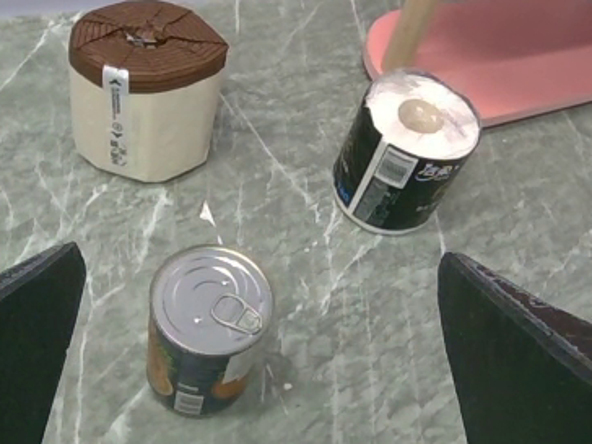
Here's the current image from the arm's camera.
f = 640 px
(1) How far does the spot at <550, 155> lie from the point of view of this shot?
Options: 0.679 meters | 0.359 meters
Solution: 0.679 meters
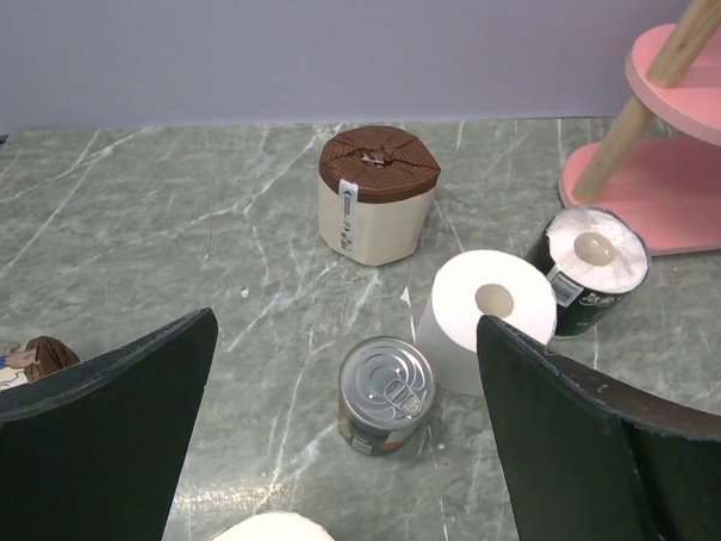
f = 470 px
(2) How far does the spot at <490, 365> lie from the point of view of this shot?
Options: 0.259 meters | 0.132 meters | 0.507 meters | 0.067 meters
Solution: 0.132 meters
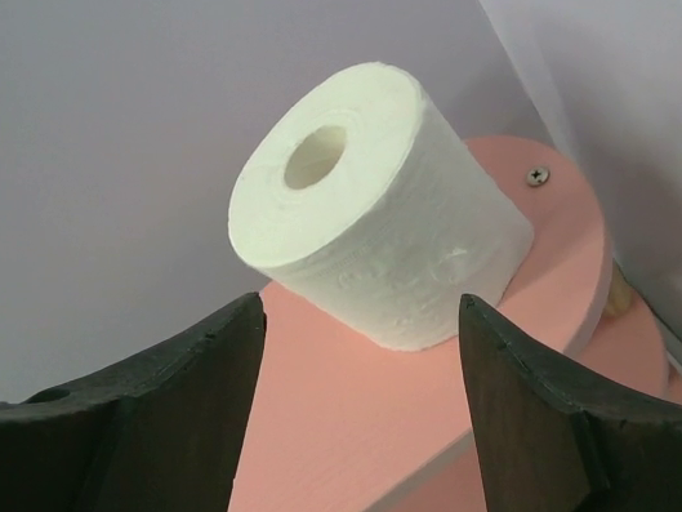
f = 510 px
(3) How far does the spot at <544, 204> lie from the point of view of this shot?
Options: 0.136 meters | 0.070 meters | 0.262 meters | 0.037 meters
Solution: 0.262 meters
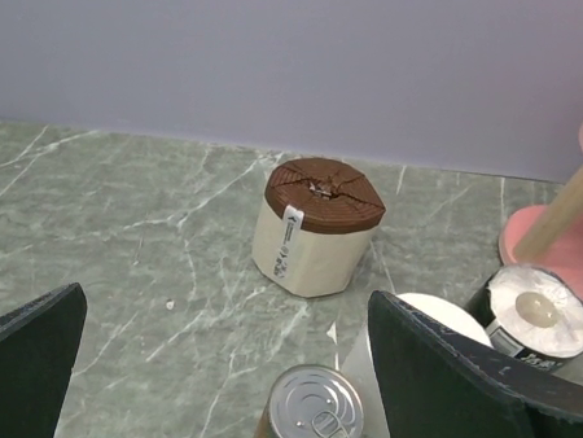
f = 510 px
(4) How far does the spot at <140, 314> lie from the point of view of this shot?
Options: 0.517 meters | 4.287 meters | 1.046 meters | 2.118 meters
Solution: 0.517 meters
